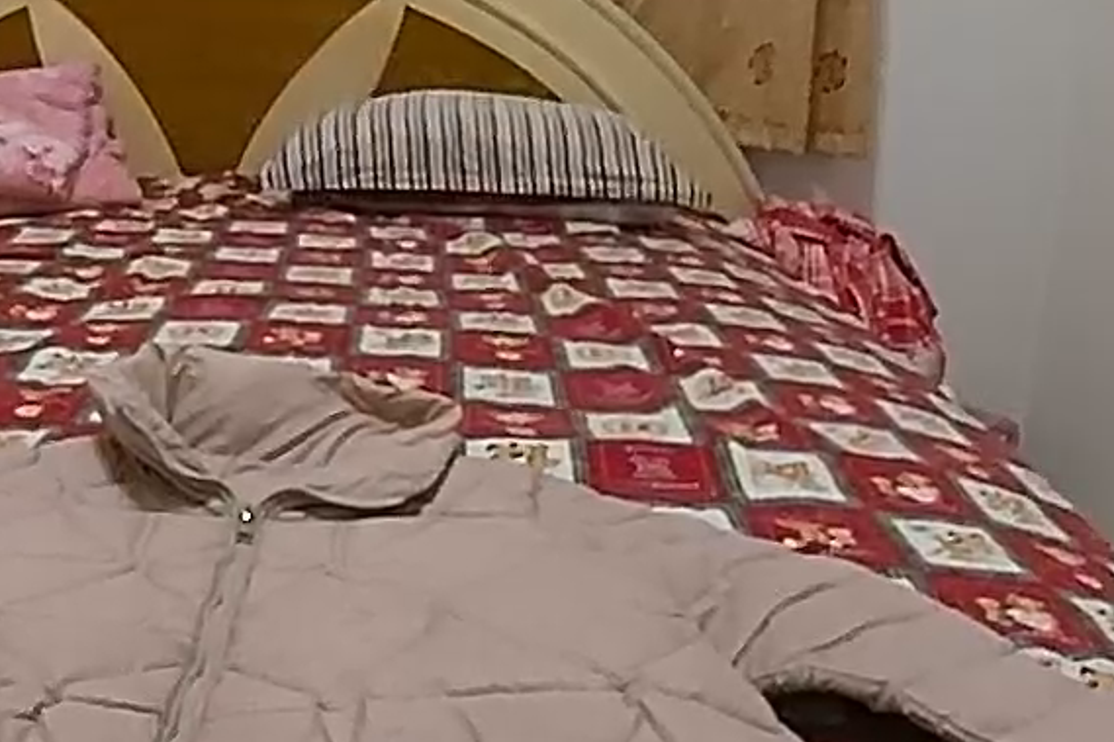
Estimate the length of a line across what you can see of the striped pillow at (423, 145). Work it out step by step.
True span: about 52.3 cm
Edge pixels: (288, 141), (665, 154)
Span in the image = sqrt((665 - 288)^2 + (154 - 141)^2) = 377 px
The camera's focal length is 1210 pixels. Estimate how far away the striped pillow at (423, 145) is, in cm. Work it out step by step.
Distance = focal length * true span / span in the image = 1210 * 52.3 / 377 = 167.9 cm
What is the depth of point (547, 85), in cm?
192.9
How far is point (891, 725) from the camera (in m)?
0.496
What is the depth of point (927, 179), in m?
2.020
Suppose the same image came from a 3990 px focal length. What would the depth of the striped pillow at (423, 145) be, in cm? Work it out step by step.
Distance = focal length * true span / span in the image = 3990 * 52.3 / 377 = 553.5 cm
